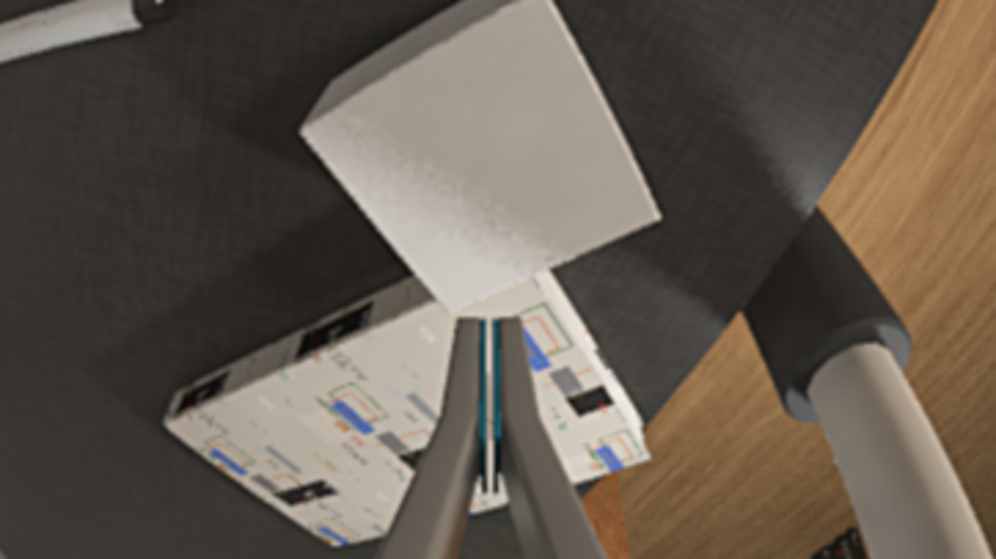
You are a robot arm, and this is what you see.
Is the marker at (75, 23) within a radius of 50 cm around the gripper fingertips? yes
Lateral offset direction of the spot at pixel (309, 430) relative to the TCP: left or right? left
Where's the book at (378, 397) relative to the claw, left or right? left
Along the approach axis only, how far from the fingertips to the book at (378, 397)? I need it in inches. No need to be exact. 4
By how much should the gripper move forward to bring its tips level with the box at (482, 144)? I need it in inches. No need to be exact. 3
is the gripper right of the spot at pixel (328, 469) yes
